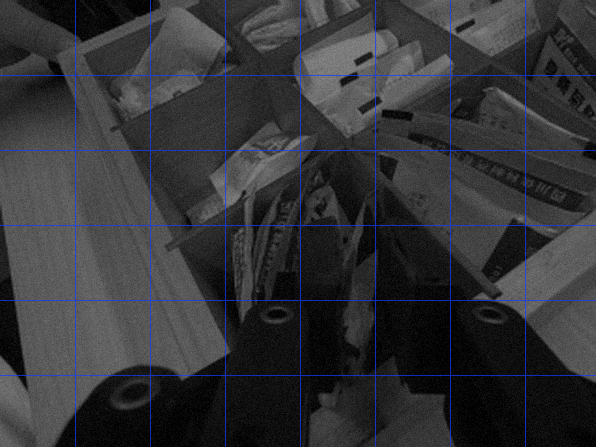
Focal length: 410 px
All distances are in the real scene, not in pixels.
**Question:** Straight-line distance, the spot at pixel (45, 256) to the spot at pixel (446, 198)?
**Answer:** 22.2 cm

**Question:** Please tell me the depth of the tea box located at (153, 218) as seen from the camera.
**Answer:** 14.3 cm

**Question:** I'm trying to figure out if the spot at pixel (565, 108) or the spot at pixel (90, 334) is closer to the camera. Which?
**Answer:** The spot at pixel (565, 108)

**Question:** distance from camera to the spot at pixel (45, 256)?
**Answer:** 24.0 cm

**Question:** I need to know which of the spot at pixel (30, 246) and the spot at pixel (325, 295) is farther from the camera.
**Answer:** The spot at pixel (30, 246)

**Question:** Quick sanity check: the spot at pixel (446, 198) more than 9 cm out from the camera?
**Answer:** Yep

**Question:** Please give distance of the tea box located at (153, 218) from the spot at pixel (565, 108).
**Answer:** 14.9 cm

